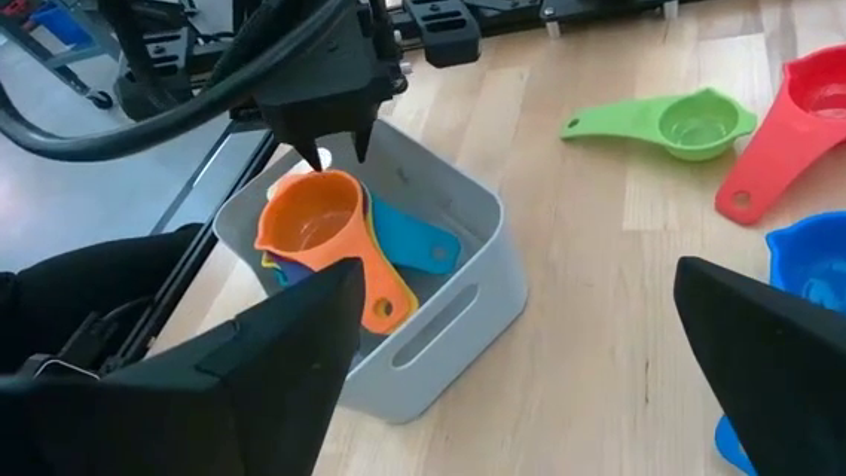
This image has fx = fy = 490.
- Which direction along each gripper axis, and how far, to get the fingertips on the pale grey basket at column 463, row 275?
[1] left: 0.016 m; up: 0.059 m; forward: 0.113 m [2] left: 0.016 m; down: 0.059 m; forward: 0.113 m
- 2
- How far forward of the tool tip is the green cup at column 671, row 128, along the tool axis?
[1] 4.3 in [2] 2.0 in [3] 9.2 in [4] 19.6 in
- 3
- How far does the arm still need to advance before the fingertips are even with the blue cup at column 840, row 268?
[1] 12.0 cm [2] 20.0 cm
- 1
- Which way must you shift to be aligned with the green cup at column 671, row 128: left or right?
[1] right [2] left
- 1
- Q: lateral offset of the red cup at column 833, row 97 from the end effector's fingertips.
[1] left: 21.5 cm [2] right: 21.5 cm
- 2
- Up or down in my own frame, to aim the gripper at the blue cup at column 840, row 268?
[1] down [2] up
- 1
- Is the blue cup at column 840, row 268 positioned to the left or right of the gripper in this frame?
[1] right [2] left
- 1
